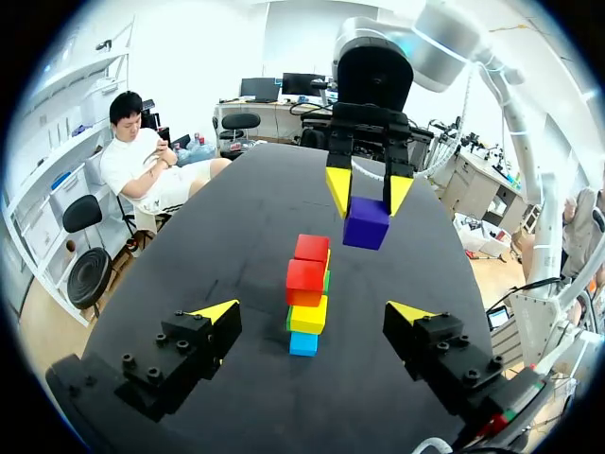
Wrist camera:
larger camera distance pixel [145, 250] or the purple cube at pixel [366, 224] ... Pixel [145, 250]
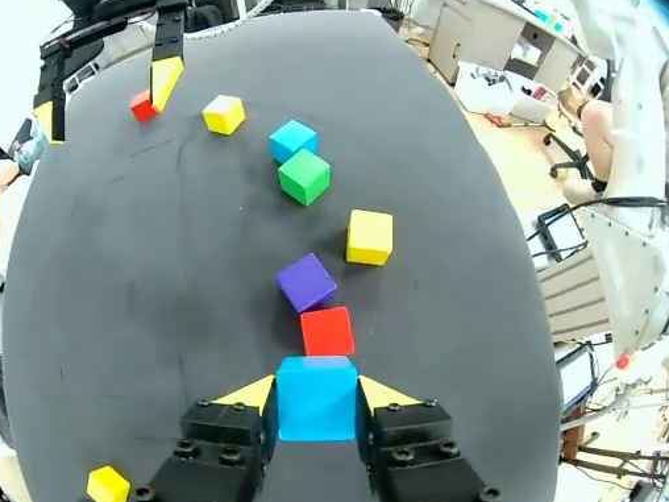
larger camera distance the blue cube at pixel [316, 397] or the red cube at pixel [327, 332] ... The red cube
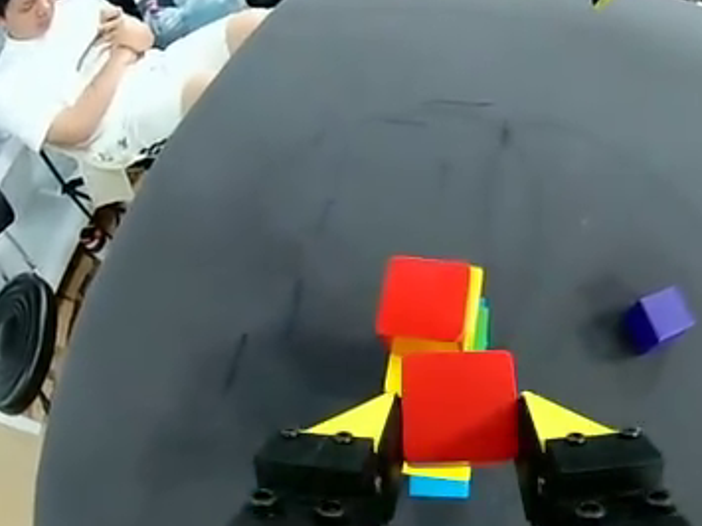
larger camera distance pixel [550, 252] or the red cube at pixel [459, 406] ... Pixel [550, 252]
